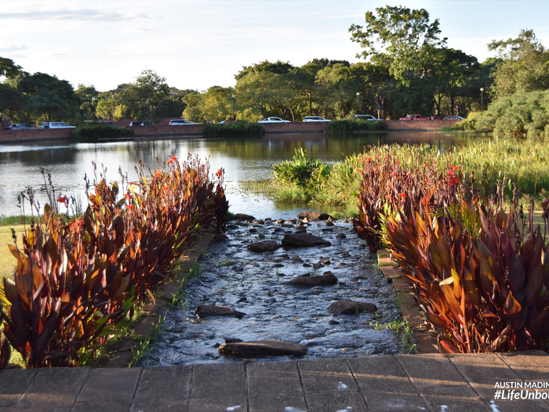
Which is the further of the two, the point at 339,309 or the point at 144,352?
the point at 339,309

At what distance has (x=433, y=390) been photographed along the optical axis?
2.36 m

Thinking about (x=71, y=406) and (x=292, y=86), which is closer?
(x=71, y=406)

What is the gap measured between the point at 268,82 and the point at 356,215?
4935 cm

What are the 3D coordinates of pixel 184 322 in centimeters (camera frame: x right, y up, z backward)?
(-70, -91, -410)

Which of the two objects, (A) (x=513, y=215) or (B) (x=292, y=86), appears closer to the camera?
(A) (x=513, y=215)

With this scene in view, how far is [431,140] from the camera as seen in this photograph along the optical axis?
34.2 meters

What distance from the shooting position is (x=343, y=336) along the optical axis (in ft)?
12.3

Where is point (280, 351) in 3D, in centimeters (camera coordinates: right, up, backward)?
(4, -94, -336)

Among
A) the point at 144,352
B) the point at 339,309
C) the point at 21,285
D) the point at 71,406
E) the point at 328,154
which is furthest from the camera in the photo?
the point at 328,154

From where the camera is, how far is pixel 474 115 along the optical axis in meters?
44.8

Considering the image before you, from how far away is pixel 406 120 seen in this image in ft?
175

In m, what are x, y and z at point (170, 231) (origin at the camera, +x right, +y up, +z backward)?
(-0.92, -0.22, -4.60)

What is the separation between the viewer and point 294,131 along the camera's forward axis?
2037 inches

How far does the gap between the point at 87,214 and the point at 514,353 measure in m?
2.97

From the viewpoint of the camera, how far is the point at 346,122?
49417mm

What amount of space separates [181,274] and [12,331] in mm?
2506

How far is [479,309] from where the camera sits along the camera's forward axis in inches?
115

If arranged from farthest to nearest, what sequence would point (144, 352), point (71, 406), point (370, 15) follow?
1. point (370, 15)
2. point (144, 352)
3. point (71, 406)

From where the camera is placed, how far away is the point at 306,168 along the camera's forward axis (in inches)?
523

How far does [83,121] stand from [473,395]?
60.6m

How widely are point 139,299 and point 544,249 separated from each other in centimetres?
290

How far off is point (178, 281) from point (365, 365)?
2640mm
